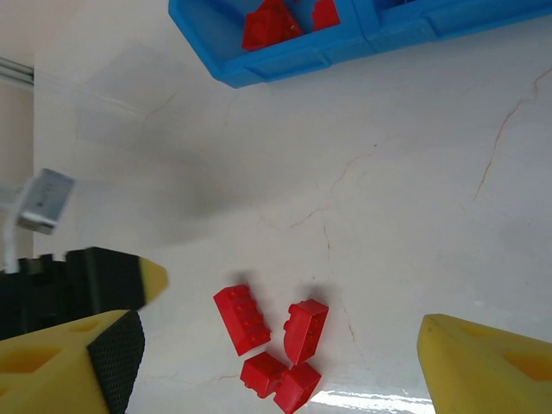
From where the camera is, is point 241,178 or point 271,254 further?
point 241,178

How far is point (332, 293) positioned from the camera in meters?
0.301

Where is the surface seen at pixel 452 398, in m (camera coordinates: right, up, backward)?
(0.041, -0.044, -0.077)

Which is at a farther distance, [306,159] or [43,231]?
[306,159]

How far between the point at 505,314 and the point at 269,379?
193 mm

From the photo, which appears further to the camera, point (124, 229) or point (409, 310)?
point (124, 229)

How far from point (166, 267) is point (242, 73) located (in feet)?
0.856

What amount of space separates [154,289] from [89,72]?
518 millimetres

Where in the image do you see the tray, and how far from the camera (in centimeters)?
(285, 63), 29.4 centimeters

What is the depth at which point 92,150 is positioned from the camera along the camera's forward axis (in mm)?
570

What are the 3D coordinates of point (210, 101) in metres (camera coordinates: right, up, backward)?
(-0.078, 0.128, -0.411)

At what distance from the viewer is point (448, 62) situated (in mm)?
259

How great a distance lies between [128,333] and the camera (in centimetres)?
8.7

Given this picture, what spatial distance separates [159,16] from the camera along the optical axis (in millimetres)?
484

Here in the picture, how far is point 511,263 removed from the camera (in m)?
0.228

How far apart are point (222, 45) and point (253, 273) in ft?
0.747

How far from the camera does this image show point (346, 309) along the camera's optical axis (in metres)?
0.293

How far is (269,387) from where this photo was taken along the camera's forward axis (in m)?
0.300
